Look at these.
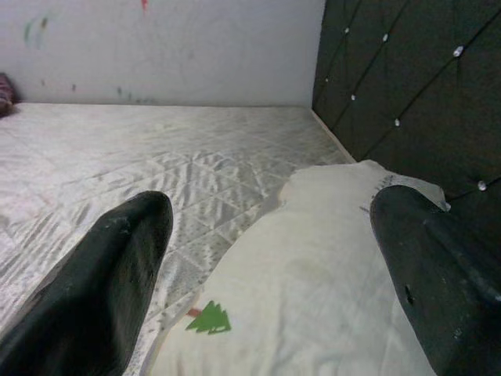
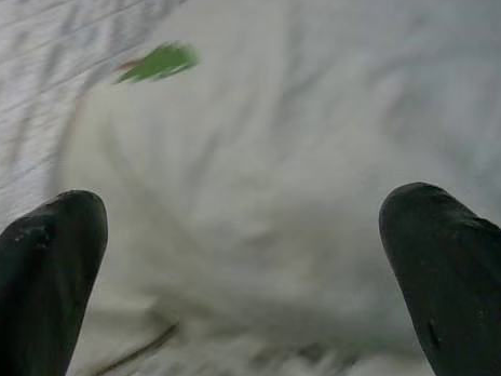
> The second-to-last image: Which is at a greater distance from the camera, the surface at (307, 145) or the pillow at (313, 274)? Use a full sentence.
Of the two, the surface at (307, 145) and the pillow at (313, 274), the farther is the surface at (307, 145).
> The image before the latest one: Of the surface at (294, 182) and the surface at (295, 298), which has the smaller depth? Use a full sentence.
Between the surface at (295, 298) and the surface at (294, 182), the nearer to the camera turns out to be the surface at (295, 298).
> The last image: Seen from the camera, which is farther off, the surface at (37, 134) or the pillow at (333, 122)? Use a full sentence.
As for the surface at (37, 134) and the pillow at (333, 122), the farther away is the surface at (37, 134).
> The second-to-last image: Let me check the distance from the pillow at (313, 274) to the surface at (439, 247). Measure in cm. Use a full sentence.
The direct distance between the pillow at (313, 274) and the surface at (439, 247) works out to 29.6 cm.
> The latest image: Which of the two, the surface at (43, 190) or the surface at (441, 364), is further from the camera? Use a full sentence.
Of the surface at (43, 190) and the surface at (441, 364), the more remote from the camera is the surface at (43, 190).
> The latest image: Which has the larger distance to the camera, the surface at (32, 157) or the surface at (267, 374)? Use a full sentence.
Measured from the camera, the farther of the surface at (32, 157) and the surface at (267, 374) is the surface at (32, 157).
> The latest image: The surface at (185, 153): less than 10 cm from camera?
nope
